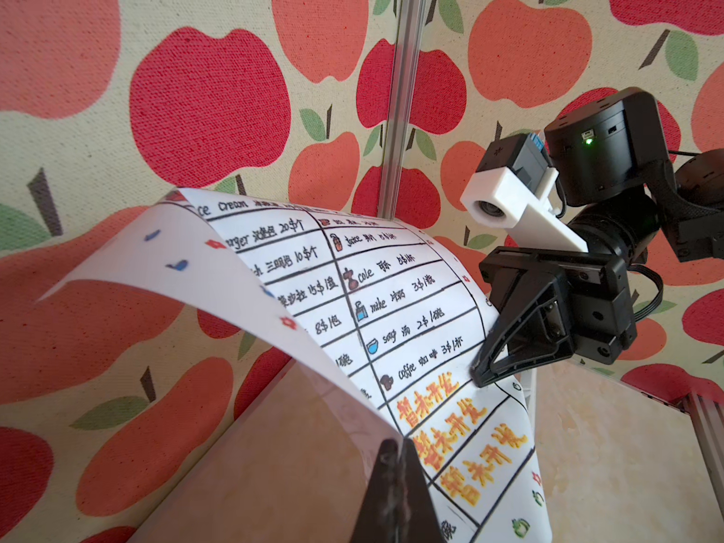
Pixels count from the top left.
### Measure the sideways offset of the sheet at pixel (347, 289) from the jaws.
It comes to 2.4 centimeters to the left.

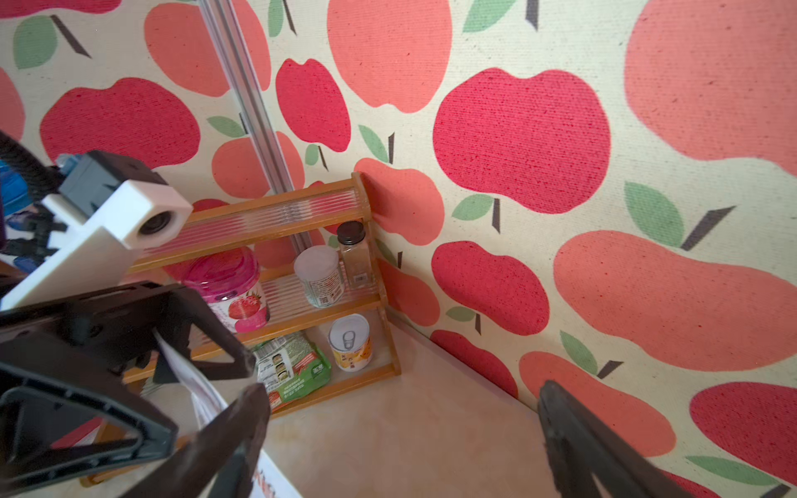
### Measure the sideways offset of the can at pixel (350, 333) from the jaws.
It comes to 9.5 centimeters to the left.

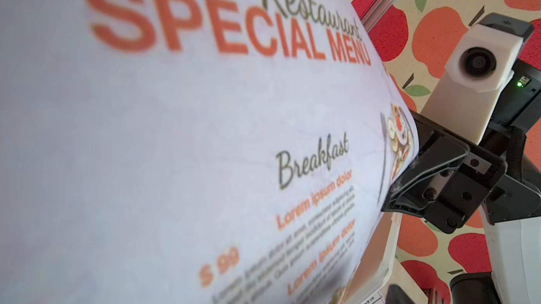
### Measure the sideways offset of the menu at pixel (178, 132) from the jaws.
It comes to 2.1 centimeters to the left.

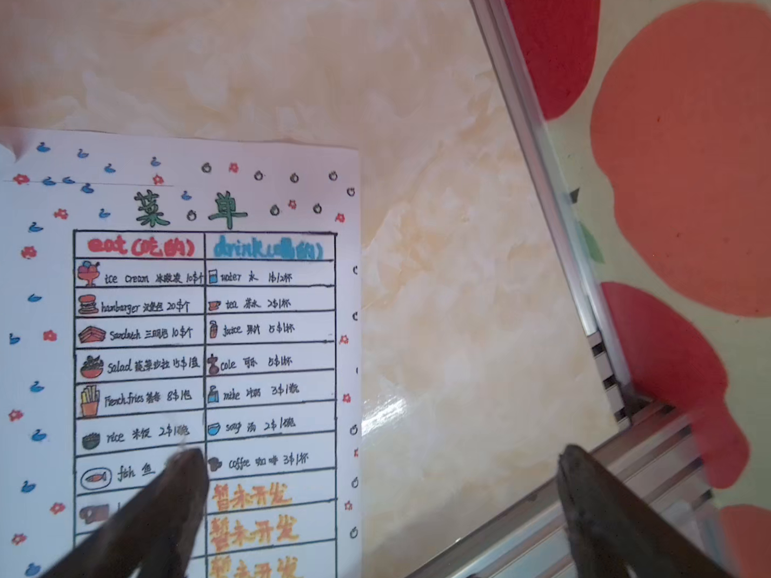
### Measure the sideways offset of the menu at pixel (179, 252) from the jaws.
It comes to 12.8 centimeters to the left.

